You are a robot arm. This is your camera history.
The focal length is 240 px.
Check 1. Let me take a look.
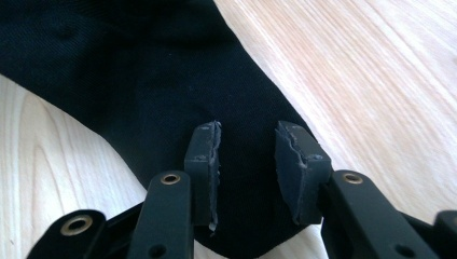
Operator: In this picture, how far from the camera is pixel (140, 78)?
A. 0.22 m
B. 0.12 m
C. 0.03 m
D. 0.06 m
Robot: B.
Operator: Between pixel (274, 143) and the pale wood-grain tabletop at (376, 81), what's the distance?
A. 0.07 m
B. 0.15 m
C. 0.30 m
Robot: A.
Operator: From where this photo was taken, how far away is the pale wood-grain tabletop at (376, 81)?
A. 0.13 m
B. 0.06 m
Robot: A.
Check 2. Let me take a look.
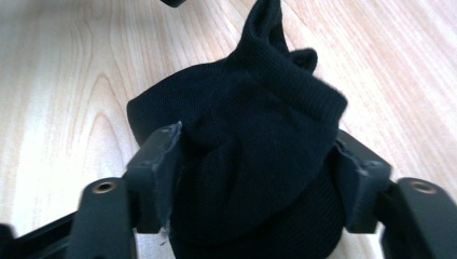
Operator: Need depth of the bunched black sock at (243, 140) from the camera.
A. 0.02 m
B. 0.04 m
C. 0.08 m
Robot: C.
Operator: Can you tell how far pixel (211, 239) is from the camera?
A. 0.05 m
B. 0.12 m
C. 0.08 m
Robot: C.
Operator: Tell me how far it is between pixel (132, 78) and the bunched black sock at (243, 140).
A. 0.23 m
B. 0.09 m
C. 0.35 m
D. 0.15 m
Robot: B.
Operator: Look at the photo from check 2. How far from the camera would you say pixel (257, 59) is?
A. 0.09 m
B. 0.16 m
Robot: A.
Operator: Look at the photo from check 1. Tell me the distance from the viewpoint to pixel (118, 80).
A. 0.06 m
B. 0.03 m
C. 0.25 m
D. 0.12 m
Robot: D.
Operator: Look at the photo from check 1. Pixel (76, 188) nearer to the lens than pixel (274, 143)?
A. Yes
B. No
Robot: B.
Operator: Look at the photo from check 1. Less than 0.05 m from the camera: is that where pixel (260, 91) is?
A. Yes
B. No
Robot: B.
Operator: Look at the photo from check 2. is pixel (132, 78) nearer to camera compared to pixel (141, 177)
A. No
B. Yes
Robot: A.
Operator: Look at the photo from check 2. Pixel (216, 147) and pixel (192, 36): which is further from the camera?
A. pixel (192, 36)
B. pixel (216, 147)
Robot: A.
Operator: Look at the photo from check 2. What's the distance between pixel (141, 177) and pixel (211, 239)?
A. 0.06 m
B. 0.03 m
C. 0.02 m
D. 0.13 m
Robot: B.
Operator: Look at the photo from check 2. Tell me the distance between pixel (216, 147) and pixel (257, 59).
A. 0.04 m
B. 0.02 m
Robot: A.
